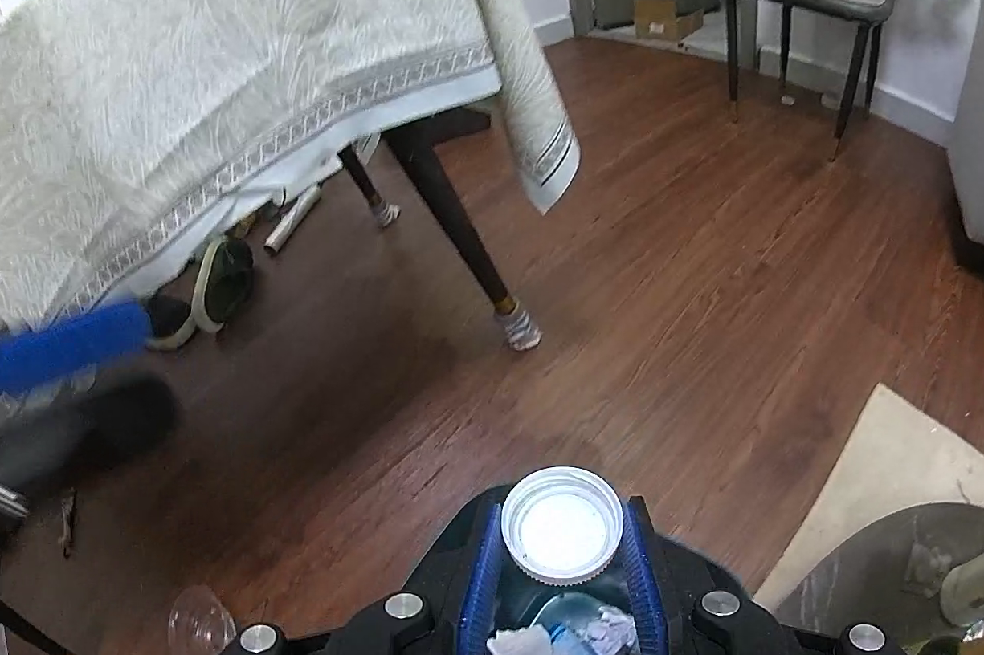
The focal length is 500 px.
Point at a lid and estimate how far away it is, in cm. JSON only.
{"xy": [564, 517], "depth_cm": 12.5}
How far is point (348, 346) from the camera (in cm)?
83.3
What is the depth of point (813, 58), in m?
1.195
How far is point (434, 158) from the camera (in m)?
0.515
